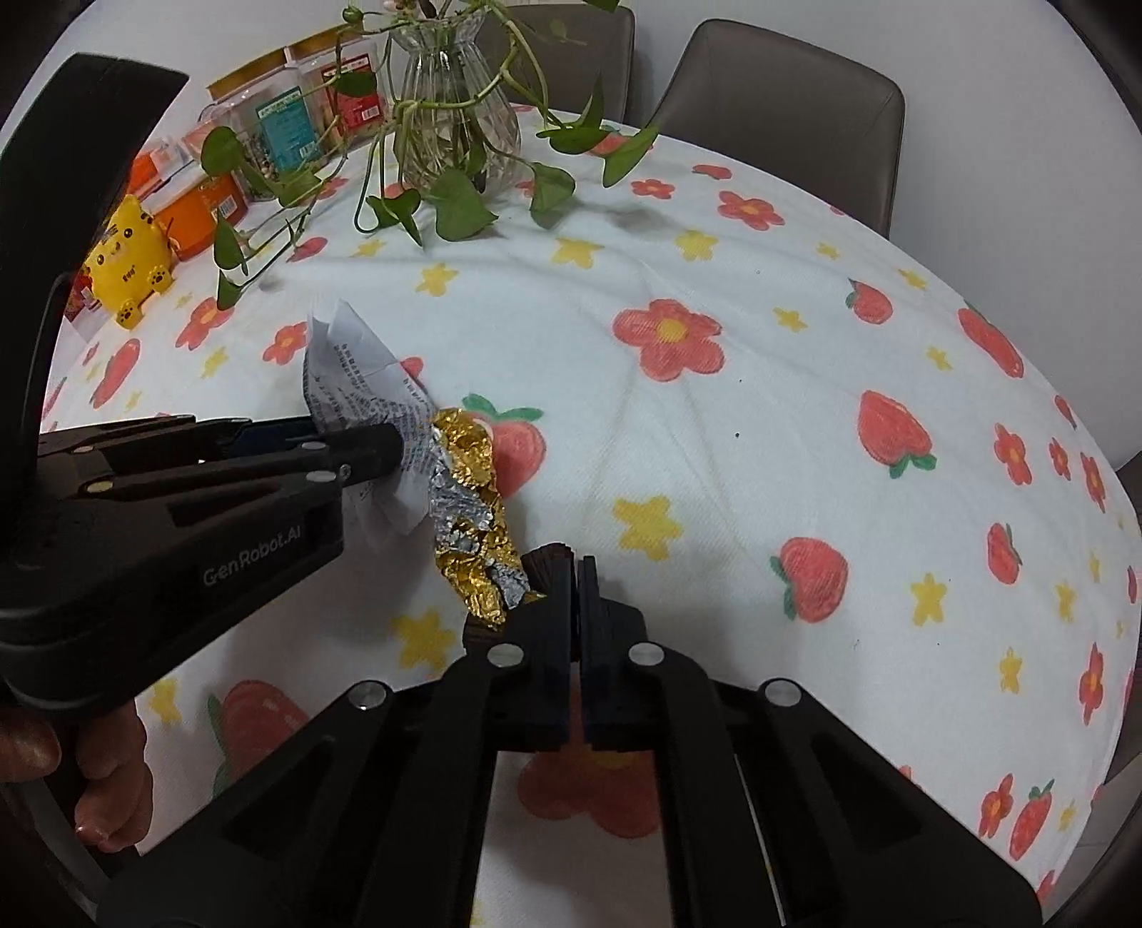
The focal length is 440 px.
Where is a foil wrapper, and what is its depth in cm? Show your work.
Pixel: (477, 559)
Endpoints: (435, 528), (503, 511)
Size in the image = √((503 − 435)² + (528 − 511)²) = 70 px
True size ≈ 2.1 cm
Depth = focal length × true size ÷ size in the image = 440 × 2.1 ÷ 70 = 13.2 cm
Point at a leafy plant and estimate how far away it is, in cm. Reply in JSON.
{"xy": [457, 188], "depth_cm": 23.1}
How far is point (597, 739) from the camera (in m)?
0.067
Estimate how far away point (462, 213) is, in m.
0.236
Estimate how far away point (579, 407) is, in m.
0.186
